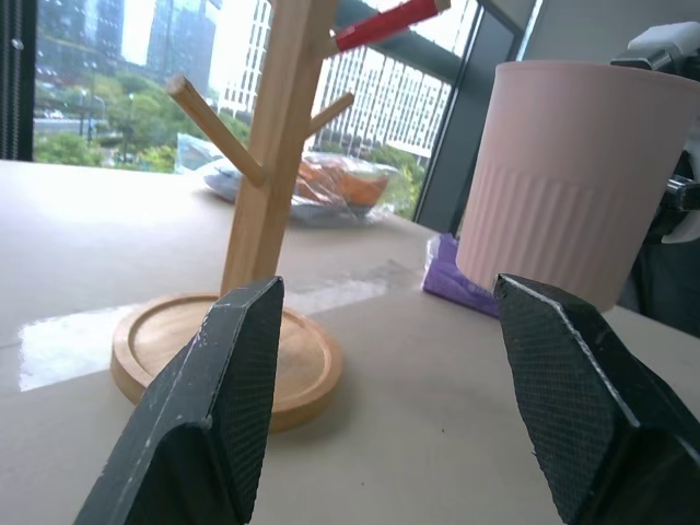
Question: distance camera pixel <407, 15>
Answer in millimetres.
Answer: Pixel <407, 15> lies at roughly 168 millimetres from the camera.

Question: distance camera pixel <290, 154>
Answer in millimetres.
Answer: Pixel <290, 154> lies at roughly 214 millimetres from the camera.

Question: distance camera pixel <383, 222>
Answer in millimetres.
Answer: Pixel <383, 222> lies at roughly 727 millimetres from the camera.

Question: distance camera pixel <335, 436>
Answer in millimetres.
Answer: Pixel <335, 436> lies at roughly 219 millimetres from the camera.

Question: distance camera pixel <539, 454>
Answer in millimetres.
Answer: Pixel <539, 454> lies at roughly 80 millimetres from the camera.

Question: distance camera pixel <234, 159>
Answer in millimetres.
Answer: Pixel <234, 159> lies at roughly 196 millimetres from the camera.

